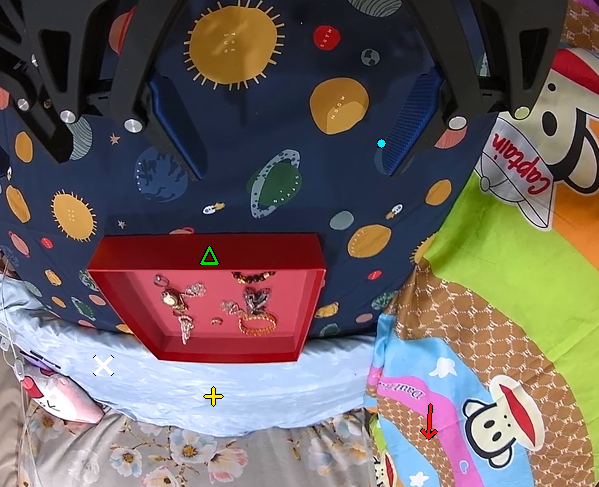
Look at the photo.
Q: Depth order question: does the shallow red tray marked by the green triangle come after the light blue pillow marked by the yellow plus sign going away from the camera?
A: Nope.
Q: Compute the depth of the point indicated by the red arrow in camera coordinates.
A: 464 mm.
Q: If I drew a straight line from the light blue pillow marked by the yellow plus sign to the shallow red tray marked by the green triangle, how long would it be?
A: 547 mm.
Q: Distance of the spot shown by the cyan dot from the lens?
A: 198 mm.
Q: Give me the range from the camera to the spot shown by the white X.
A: 429 mm.
